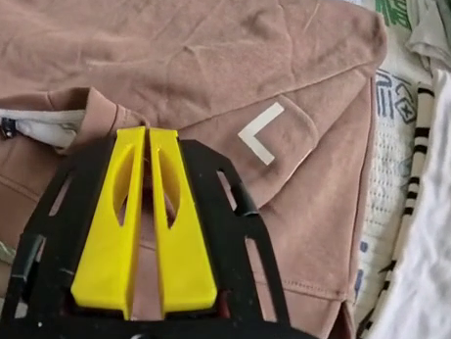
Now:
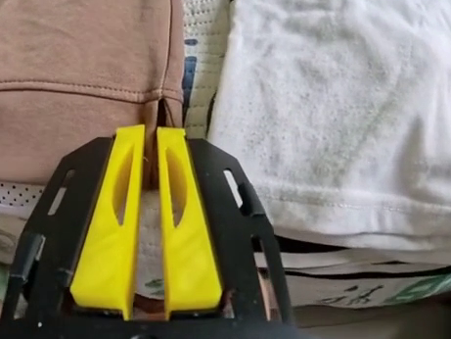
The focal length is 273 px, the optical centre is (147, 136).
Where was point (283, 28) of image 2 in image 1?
[428, 276]
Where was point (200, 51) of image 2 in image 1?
[366, 261]
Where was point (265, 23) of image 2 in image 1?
[420, 262]
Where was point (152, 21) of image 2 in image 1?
[348, 227]
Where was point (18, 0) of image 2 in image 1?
[216, 119]
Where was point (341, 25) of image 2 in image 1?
out of view
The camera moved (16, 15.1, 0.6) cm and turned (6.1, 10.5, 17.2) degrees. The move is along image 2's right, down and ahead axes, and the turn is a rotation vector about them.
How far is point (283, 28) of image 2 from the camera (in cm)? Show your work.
Match in image 1: (428, 276)
Lens distortion: too large to triangulate
Depth by eye ≈ 18.5 cm
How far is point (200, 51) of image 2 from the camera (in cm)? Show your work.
Match in image 1: (366, 261)
Lens distortion: too large to triangulate
Depth by eye ≈ 21.9 cm
